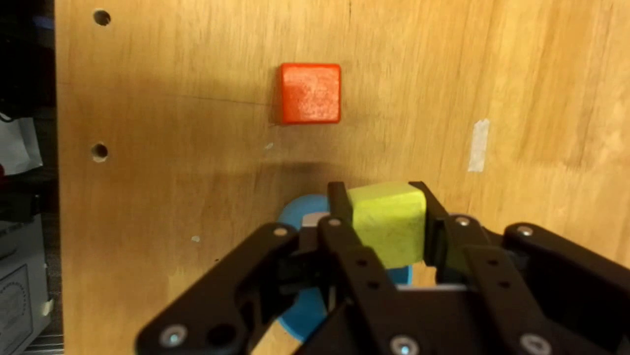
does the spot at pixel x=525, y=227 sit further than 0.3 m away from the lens No.
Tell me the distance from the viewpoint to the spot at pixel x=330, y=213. 0.136 m or so.
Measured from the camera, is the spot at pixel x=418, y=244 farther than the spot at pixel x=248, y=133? No.
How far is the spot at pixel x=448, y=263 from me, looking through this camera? The camera is 0.124 m from the spot at pixel x=448, y=263.
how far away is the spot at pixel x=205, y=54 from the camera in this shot Around 0.232 m.
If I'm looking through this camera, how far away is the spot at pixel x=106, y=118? Maybe 0.227 m.
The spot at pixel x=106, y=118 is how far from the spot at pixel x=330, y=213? Roughly 0.172 m in a straight line.
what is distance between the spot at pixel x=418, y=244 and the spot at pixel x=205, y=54 Roughly 0.176 m.
